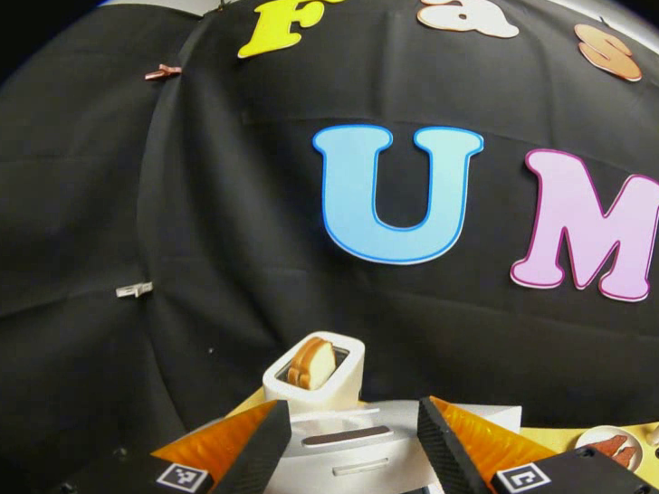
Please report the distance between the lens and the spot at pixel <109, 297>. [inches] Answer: 24.0 inches
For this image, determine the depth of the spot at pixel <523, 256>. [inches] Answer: 17.6 inches
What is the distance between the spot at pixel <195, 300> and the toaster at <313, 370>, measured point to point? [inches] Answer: 18.8 inches
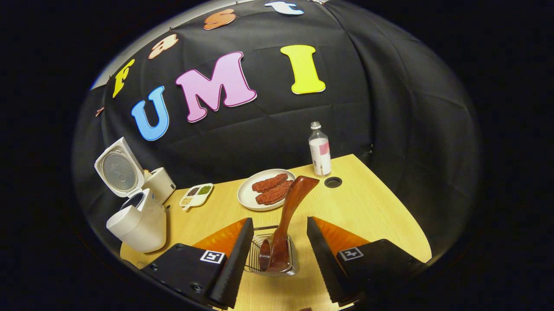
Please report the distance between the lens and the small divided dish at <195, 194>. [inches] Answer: 20.0 inches
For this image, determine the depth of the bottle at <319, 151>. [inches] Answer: 15.0 inches
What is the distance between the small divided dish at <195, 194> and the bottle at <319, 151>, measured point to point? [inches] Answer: 20.8 inches
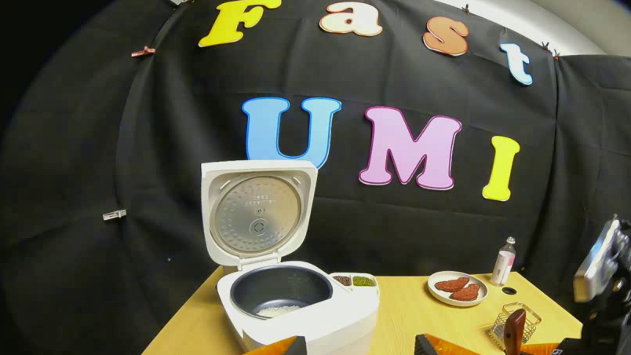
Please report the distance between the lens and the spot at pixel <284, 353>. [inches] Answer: 4.2 inches
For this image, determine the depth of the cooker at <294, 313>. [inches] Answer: 12.3 inches
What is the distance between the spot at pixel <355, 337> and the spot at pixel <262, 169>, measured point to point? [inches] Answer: 14.7 inches
